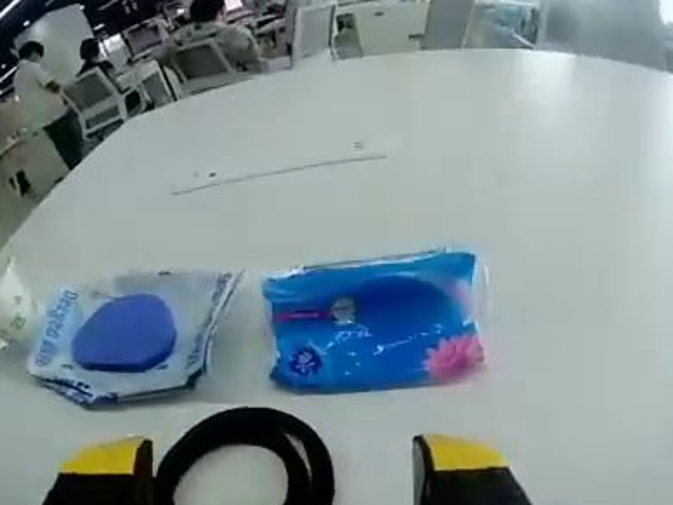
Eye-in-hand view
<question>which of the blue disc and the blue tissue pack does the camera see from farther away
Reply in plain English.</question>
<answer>I think the blue disc.</answer>
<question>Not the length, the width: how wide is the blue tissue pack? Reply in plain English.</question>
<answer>That'd be about 3.1 in.</answer>
